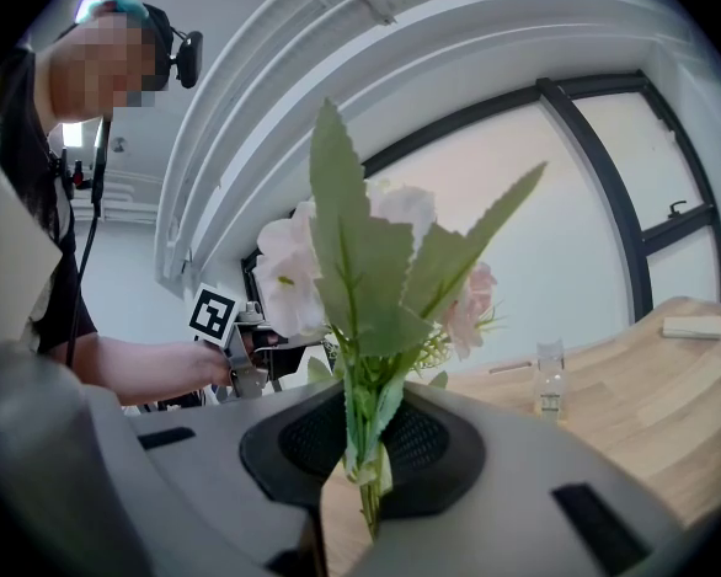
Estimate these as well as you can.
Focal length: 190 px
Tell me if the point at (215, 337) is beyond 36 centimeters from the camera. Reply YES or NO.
NO

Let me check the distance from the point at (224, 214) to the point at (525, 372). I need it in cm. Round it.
193

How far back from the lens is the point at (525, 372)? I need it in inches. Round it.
14

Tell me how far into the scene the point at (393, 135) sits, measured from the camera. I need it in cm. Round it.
78

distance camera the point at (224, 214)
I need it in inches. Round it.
49

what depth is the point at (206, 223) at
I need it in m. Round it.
1.29

